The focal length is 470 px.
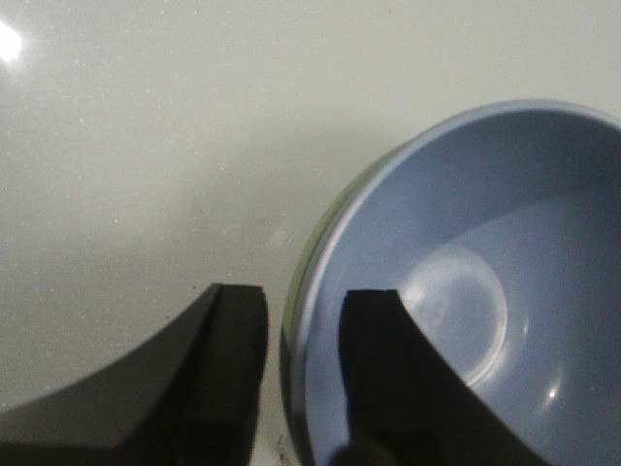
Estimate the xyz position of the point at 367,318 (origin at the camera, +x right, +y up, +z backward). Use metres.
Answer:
(0.012, -0.023, -0.102)

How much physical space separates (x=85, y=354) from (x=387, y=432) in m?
0.139

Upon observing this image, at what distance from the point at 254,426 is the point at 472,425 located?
0.123 feet

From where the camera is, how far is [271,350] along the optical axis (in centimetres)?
18.6

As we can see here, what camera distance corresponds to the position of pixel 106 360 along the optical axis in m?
0.174

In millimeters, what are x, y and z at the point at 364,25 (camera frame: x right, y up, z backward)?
(23, 80, -205)

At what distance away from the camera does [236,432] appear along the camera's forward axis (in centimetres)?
7.1

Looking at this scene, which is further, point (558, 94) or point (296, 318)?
point (558, 94)

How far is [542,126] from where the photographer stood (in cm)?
13.9

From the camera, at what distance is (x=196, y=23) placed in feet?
0.630

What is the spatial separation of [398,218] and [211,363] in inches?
3.41

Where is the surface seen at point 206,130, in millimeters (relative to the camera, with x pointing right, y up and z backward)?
(-42, 32, -188)

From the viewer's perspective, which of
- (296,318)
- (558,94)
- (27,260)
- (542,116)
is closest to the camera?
(296,318)

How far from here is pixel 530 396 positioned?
0.556 feet

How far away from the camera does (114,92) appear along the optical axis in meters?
0.183

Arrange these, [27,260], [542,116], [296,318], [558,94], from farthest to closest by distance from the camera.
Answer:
[558,94] → [27,260] → [542,116] → [296,318]

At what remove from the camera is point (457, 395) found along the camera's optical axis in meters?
0.078

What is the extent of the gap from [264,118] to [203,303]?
10.6cm

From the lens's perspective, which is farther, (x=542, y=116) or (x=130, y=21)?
(x=130, y=21)

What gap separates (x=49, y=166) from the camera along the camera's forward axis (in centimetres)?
17.6

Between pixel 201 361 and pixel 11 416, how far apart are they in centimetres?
3.0

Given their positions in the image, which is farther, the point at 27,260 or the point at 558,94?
the point at 558,94

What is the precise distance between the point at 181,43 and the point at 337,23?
6.5 cm
